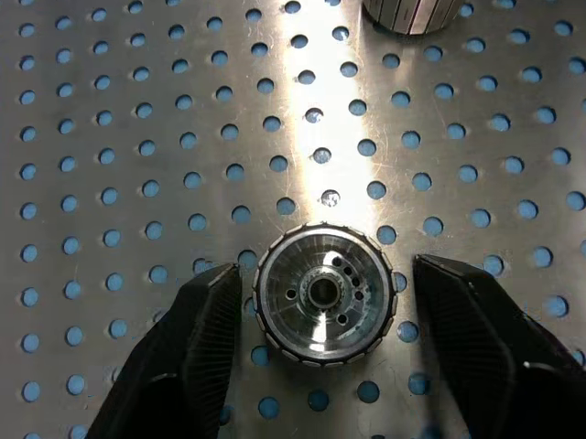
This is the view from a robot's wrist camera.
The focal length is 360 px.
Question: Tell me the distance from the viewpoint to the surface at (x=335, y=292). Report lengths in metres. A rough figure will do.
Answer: The depth is 0.10 metres.

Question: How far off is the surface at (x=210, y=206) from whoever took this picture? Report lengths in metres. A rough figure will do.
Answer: 0.12 metres.

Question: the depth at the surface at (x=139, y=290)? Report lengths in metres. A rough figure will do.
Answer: Close to 0.12 metres.

